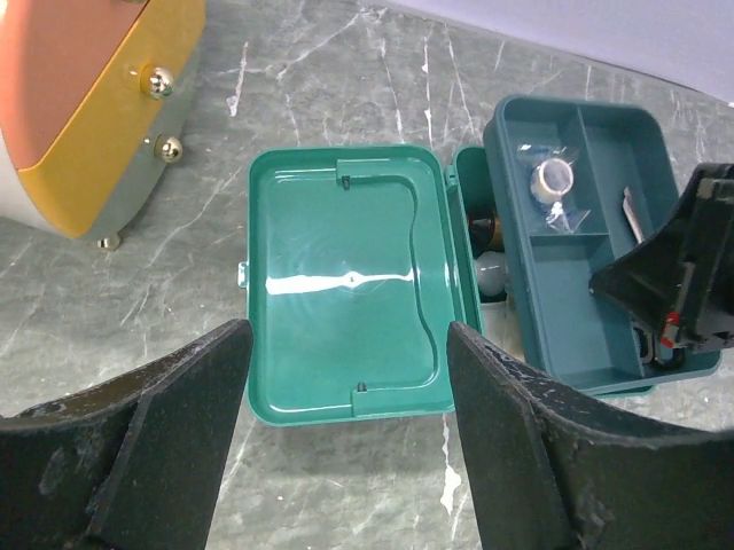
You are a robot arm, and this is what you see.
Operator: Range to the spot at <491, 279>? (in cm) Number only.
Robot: 43.0
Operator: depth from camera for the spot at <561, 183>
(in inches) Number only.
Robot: 12.9
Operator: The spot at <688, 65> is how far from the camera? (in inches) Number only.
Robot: 27.9
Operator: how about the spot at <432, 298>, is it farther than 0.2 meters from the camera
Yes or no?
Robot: yes
